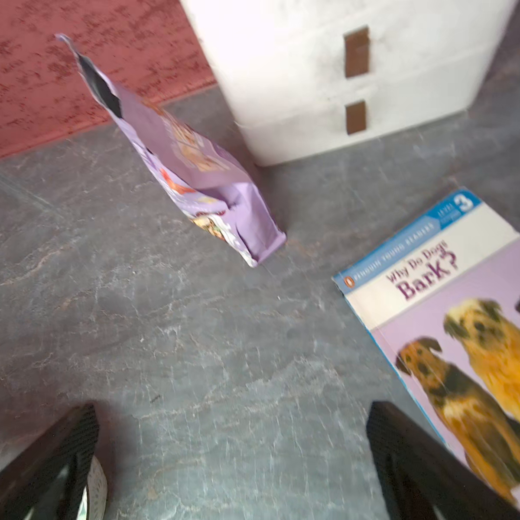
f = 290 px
does the gripper's pointing line pass within 5 cm of the lilac pouch
Write 1 for yes and 0 for no.
1
